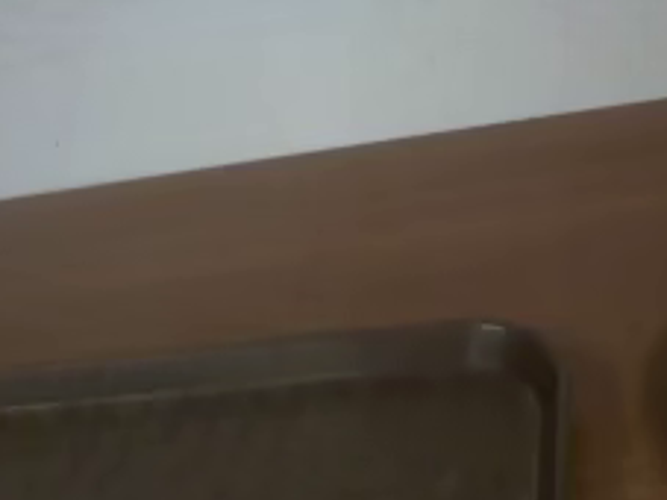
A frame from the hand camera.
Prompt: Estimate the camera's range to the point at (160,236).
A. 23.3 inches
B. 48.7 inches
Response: A

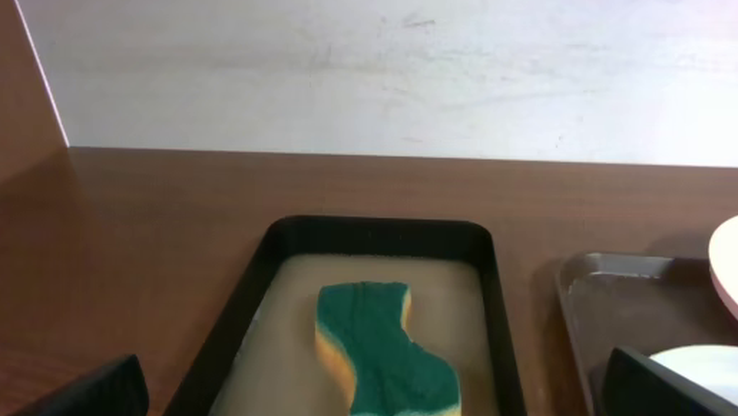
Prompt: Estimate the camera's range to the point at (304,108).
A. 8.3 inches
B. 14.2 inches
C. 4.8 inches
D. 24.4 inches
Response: D

